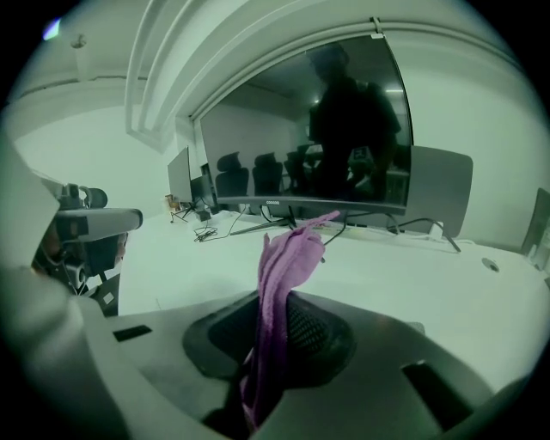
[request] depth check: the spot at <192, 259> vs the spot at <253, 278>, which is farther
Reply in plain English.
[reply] Probably the spot at <192, 259>.
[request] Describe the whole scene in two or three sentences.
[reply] A wide, round fisheye view shows a white desk in an office-like room, with a large dark monitor standing on it and cables running behind. A piece of purple fabric stands upright at the gripper in the foreground. The monitor's screen reflects a person and some chairs, and more equipment can be seen at the left.
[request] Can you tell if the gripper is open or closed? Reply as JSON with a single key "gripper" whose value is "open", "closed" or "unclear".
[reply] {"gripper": "closed"}
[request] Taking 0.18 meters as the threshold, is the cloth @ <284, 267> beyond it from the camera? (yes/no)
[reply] no
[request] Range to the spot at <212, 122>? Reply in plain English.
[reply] Roughly 0.362 meters.
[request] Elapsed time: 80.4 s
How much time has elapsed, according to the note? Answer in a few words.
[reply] 80.4 seconds
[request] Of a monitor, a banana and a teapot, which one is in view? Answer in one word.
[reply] Monitor
